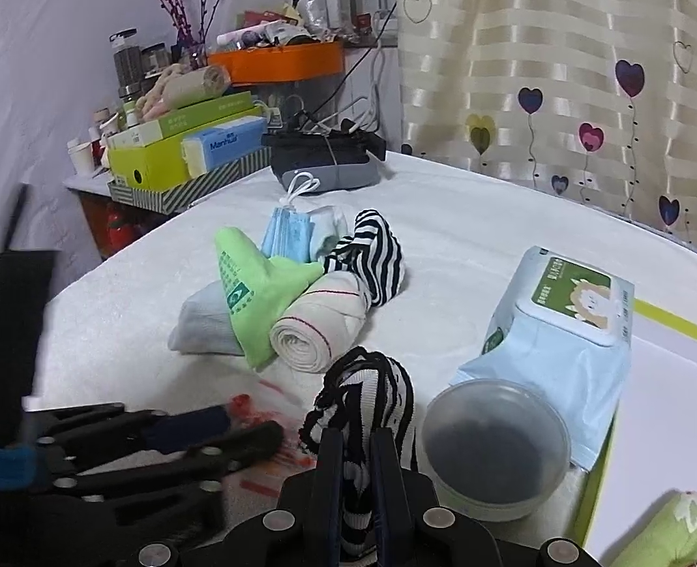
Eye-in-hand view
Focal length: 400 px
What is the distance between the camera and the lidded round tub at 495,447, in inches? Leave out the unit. 6.1
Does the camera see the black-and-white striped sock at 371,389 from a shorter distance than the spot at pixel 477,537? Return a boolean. false
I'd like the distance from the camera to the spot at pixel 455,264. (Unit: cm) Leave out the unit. 37.2
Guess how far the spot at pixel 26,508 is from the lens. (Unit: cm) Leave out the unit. 7.5
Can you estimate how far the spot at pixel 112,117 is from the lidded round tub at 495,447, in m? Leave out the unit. 1.072
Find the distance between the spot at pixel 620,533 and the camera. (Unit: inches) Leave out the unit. 5.9
